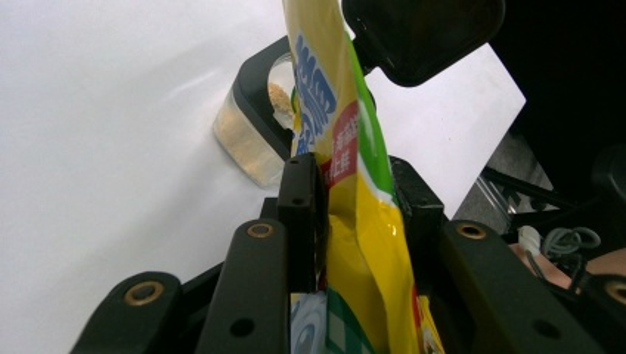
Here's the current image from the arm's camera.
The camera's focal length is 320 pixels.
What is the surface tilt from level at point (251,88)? approx. 5°
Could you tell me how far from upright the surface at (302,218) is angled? approx. 56°
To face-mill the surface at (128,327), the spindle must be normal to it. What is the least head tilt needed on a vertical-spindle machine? approx. 58°
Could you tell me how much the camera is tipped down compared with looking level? approx. 61°
